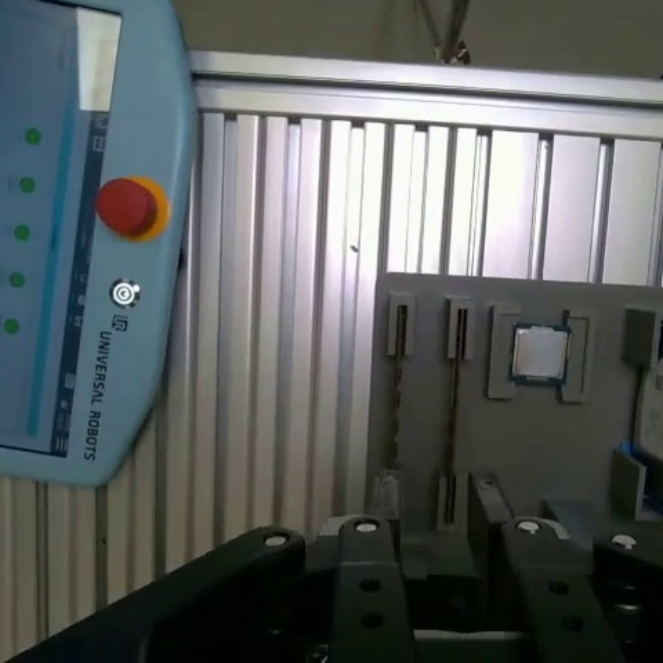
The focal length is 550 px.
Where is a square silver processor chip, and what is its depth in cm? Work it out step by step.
Pixel: (539, 344)
Edge pixels: (537, 381), (542, 326)
Size in the image = √((542 - 537)² + (381 - 326)²) = 55 px
Actual size ≈ 3.5 cm
Depth = focal length × actual size / size in the image = 550 × 3.5 / 55 = 35.0 cm
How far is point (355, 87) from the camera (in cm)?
34.1
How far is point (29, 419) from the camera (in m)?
0.328
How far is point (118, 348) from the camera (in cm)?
31.9
